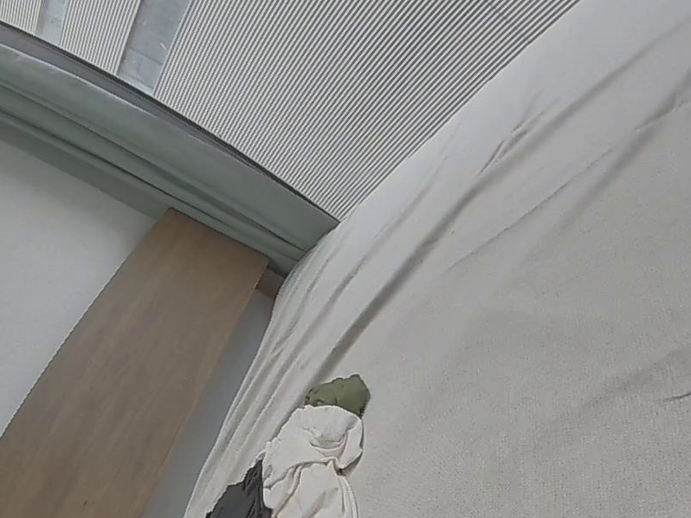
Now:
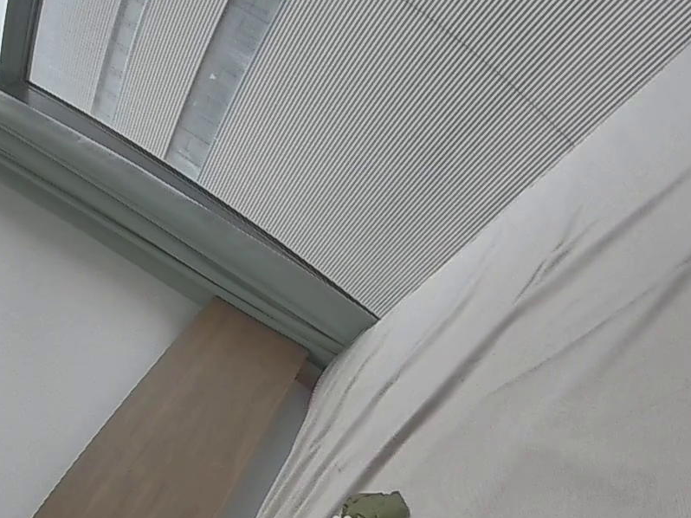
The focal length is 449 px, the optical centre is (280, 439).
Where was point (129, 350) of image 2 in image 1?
[83, 269]
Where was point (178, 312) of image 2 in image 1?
[132, 227]
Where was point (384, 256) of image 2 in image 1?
[345, 160]
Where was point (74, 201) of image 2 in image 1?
[17, 121]
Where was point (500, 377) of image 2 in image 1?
[458, 253]
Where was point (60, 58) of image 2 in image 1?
out of view
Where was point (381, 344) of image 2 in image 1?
[342, 243]
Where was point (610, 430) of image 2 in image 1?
[570, 286]
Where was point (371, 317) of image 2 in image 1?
[332, 220]
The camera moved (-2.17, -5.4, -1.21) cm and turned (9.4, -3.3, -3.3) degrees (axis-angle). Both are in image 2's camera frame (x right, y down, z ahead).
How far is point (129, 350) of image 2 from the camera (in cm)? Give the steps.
Match in image 1: (83, 269)
Lens distortion: too large to triangulate
Depth ≈ 137.8 cm
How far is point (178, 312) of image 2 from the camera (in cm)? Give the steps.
Match in image 1: (132, 227)
Lens distortion: too large to triangulate
Depth ≈ 153.7 cm
